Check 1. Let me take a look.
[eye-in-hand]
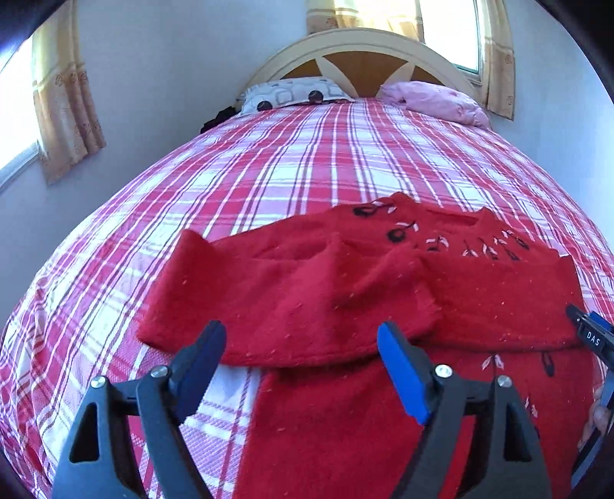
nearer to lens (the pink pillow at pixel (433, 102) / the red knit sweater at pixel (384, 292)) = red knit sweater
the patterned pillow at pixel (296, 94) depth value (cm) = 100
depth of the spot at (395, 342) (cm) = 9
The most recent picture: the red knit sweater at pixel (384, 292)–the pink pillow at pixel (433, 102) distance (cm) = 121
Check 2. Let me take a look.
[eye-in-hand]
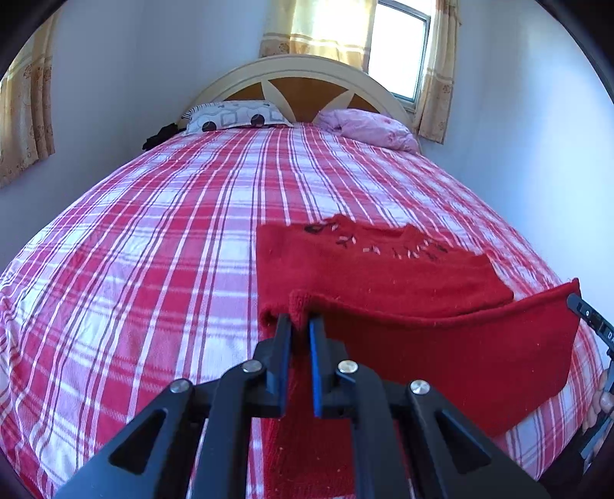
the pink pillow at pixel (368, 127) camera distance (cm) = 108
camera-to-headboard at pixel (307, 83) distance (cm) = 128
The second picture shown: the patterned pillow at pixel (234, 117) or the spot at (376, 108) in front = patterned pillow at pixel (234, 117)
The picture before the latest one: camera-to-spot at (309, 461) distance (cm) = 11
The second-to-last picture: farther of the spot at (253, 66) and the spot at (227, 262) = spot at (253, 66)
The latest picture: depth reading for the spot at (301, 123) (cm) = 136
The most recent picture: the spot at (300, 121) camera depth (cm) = 145
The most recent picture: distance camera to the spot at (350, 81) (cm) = 127
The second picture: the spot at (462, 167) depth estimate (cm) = 163
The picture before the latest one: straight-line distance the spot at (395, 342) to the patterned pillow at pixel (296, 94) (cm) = 128
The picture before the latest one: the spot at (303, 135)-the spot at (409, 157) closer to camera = spot at (409, 157)
